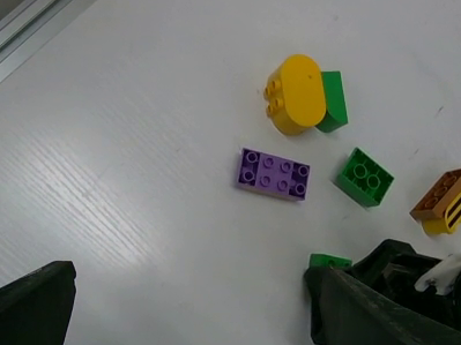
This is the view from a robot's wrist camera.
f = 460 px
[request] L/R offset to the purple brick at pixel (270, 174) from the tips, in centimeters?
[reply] 5.4 centimeters right
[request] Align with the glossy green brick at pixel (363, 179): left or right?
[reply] Right
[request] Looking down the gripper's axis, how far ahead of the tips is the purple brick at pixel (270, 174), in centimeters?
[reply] 19.6 centimeters
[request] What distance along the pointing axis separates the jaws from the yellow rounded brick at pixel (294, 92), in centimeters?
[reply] 24.8 centimeters
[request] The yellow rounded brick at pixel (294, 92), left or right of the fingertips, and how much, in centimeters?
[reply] 7.3 centimeters right
